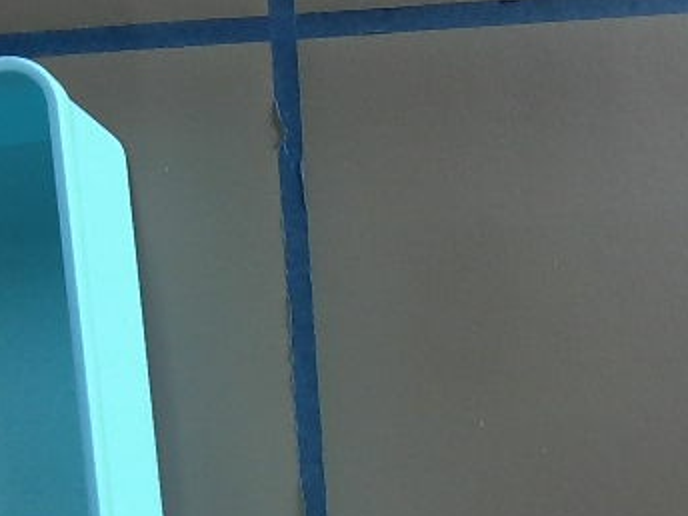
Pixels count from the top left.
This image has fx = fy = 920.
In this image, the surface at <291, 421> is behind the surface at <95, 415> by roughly 102 mm.
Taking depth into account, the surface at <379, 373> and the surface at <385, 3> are 147 mm apart.
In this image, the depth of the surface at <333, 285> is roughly 368 mm.
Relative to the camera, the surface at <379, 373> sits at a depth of 369 mm.
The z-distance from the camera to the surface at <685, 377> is 365 mm.
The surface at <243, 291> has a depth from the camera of 369 mm.
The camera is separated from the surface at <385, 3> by 365 mm.
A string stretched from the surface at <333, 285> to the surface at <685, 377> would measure 145 mm.
